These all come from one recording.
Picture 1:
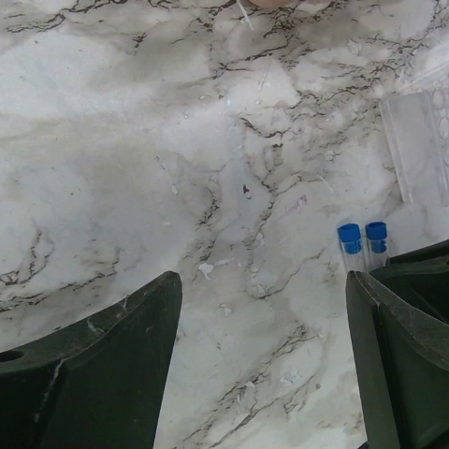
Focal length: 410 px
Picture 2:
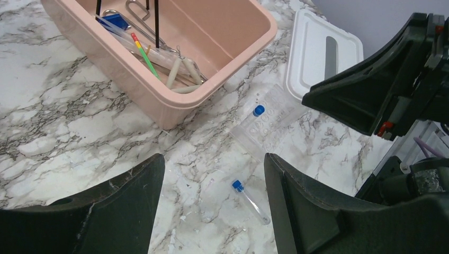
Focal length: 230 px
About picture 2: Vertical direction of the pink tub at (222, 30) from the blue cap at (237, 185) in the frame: up
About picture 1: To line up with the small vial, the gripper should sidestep right.
